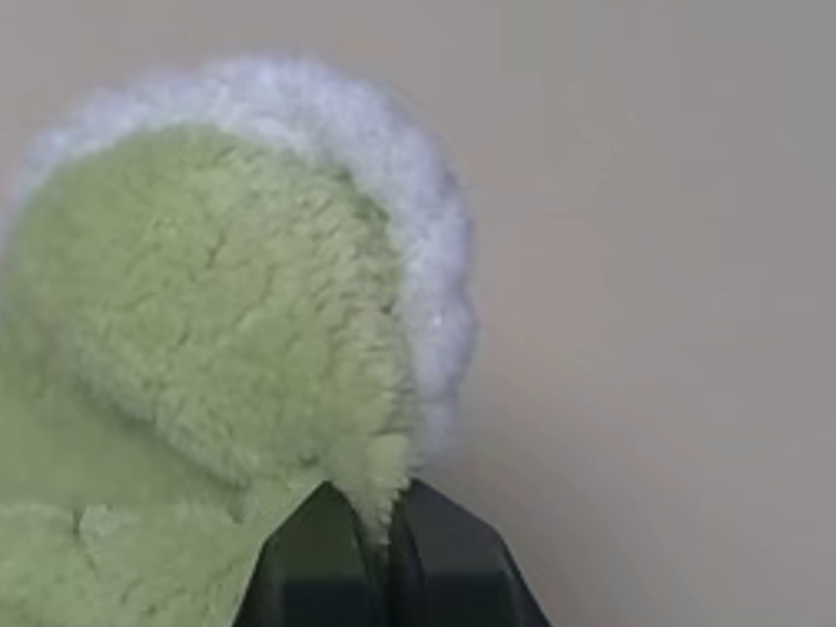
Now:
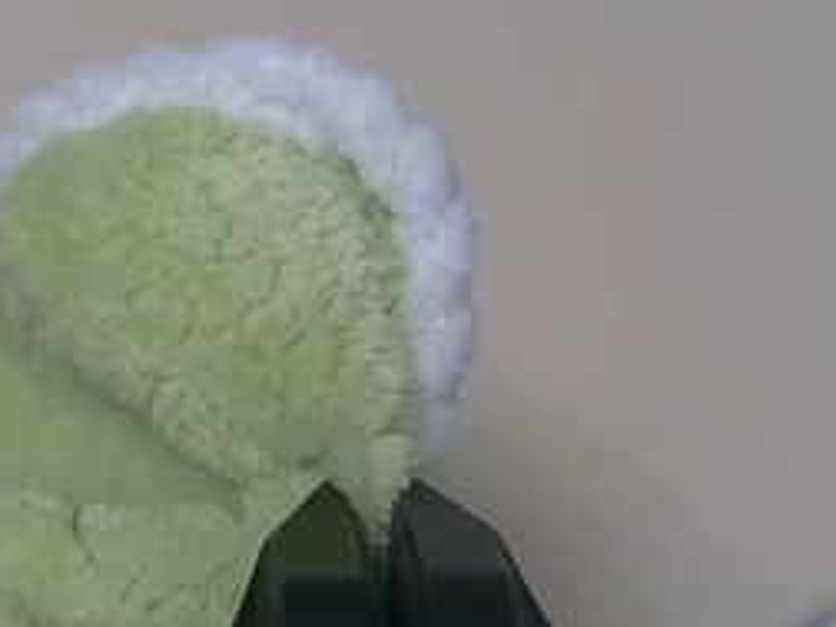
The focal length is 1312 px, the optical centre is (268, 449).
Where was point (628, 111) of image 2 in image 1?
[647, 120]
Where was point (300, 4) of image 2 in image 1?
[311, 16]
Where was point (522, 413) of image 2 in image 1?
[542, 432]
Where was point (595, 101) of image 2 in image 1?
[613, 111]
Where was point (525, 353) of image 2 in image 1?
[544, 371]
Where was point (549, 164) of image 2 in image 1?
[566, 176]
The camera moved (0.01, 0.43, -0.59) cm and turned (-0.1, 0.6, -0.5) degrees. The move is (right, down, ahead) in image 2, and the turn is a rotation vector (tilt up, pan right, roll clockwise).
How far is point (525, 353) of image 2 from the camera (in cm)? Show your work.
In image 1: (544, 371)
Lens distortion: small
Without the rotation = (544, 371) rotated by (0.1, -0.6, 0.5) degrees = (530, 371)
Shift in y = 371 − 353 = 18 px
Pixels from centre = 371 − 449 = -78 px
Depth = (focal length × move down − pixels from centre × move ahead) / shift = (1312 × 0.43 − (-78) × (-0.59)) / 18 = (564.16 − 46.02) / 18 = 518.14 / 18 = 28.8 cm
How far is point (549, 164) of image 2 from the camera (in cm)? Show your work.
In image 1: (566, 176)
Lens distortion: small
Without the rotation = (566, 176) rotated by (0.1, -0.6, 0.5) degrees = (554, 177)
Shift in y = 177 − 164 = 13 px
Pixels from centre = 177 − 449 = -272 px
Depth = (focal length × move down − pixels from centre × move ahead) / shift = (1312 × 0.43 − (-272) × (-0.59)) / 13 = (564.16 − 160.48) / 13 = 403.68 / 13 = 31.1 cm
